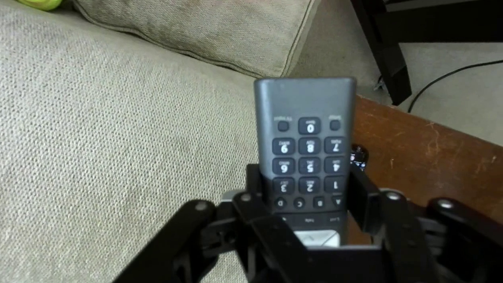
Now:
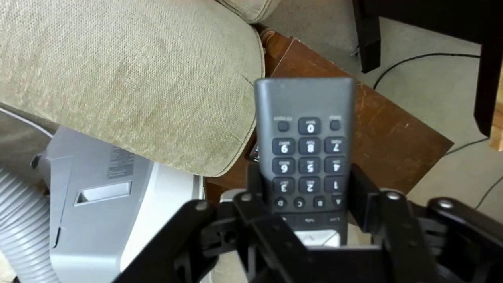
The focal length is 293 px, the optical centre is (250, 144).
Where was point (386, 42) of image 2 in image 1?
[408, 68]
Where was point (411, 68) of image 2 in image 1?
[441, 87]
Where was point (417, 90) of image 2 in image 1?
[454, 109]
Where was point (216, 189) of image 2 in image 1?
hidden
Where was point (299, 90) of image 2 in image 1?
moved
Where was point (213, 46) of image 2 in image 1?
[249, 127]
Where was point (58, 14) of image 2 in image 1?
[25, 143]
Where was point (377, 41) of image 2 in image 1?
[403, 69]
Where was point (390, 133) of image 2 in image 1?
[475, 173]
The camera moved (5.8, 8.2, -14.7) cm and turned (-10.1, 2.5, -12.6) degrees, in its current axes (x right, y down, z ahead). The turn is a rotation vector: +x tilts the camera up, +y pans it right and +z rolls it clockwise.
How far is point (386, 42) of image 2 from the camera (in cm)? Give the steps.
In image 1: (408, 68)
Lens distortion: small
With the camera's turn undone = (408, 68) rotated by (10.1, -2.5, 12.6) degrees = (418, 50)
Disparity in x = 418 - 386 = 32 px
Pixels from centre = 418 - 250 = 168 px
Depth = (focal length * move right - pixels from centre * move ahead) / disparity = (293 * 5.8 - 168 * (-14.7)) / 32 = (1699.4 - (-2469.6)) / 32 = 4169 / 32 = 130.3 cm
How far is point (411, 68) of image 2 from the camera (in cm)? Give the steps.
In image 1: (441, 87)
Lens distortion: small
With the camera's turn undone = (441, 87) rotated by (10.1, -2.5, 12.6) degrees = (444, 77)
Disparity in x = 444 - 411 = 33 px
Pixels from centre = 444 - 250 = 194 px
Depth = (focal length * move right - pixels from centre * move ahead) / disparity = (293 * 5.8 - 194 * (-14.7)) / 33 = (1699.4 - (-2851.8)) / 33 = 4551.2 / 33 = 137.9 cm
